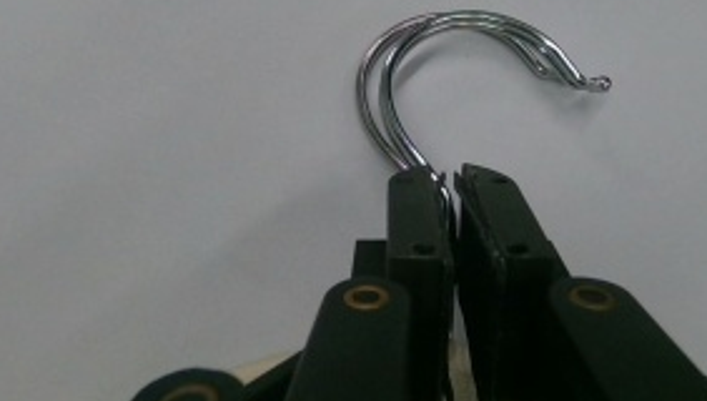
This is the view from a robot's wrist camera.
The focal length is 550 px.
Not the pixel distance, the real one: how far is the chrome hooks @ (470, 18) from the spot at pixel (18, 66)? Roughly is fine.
~11 cm
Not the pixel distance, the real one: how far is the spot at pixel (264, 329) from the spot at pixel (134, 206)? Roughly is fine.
~4 cm
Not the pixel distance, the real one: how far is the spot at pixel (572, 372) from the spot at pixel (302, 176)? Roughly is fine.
~7 cm
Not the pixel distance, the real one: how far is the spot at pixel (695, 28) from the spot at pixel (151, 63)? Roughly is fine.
~14 cm
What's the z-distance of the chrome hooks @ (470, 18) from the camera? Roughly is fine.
~13 cm
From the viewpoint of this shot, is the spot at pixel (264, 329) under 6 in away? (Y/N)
Y
